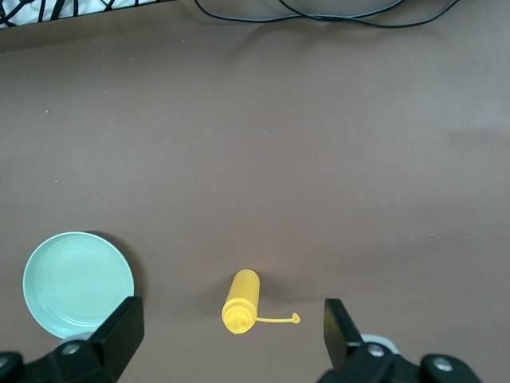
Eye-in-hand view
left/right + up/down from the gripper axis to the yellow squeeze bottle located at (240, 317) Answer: The alignment correction needed for the yellow squeeze bottle located at (240, 317) in the gripper's frame is 0.01 meters to the left and 0.13 meters down.
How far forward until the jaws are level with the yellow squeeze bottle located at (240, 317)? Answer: The approach-axis offset between the TCP and the yellow squeeze bottle located at (240, 317) is 0.23 meters.
